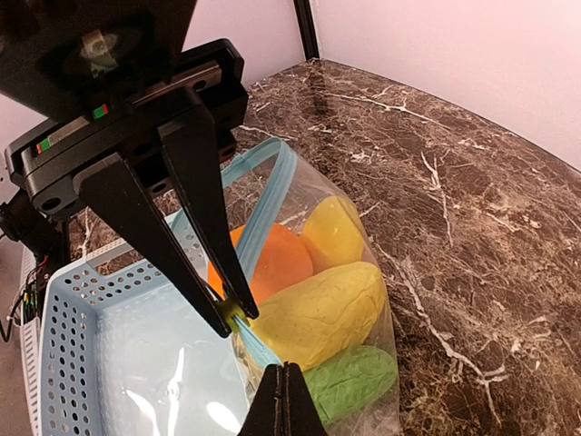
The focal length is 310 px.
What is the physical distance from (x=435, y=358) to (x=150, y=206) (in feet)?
0.87

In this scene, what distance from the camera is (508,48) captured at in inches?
14.02

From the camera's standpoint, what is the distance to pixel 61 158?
84 mm

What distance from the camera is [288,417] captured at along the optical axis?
65 millimetres

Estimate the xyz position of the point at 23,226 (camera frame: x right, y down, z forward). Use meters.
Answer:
(-0.406, 0.012, 0.371)

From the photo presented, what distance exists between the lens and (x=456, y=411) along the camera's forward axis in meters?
0.20

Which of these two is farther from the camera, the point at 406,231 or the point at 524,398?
the point at 406,231

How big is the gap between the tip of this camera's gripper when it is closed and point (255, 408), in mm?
28

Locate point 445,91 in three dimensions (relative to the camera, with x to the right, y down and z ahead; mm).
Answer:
(319, -249, 517)

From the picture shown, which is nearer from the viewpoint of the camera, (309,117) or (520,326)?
(520,326)

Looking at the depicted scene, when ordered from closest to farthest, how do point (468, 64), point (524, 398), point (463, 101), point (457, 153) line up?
point (524, 398) → point (457, 153) → point (468, 64) → point (463, 101)

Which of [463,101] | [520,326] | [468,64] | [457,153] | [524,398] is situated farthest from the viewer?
[463,101]

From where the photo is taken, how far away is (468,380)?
0.710 ft

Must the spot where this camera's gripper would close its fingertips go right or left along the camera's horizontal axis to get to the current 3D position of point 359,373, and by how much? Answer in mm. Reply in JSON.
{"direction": "right", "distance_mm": 43}

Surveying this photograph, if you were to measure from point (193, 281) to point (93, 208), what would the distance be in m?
0.04

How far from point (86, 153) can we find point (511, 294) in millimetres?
358

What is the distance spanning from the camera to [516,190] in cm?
33.6

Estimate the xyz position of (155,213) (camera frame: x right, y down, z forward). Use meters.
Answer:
(-0.041, -0.002, 0.096)

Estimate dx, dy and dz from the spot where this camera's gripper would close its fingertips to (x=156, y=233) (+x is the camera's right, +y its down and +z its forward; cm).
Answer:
(-4.2, -4.7, 0.3)

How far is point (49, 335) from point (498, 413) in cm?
43.9

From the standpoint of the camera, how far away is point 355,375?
0.16m

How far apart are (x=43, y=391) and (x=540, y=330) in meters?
0.48

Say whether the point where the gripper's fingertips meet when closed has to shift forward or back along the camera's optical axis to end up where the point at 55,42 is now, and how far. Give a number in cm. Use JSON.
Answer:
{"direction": "back", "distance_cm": 5.9}

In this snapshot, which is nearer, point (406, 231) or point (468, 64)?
point (406, 231)

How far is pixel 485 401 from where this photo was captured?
0.652 feet

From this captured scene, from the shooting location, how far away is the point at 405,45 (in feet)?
1.75

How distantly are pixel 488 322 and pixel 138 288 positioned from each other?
38.7 cm
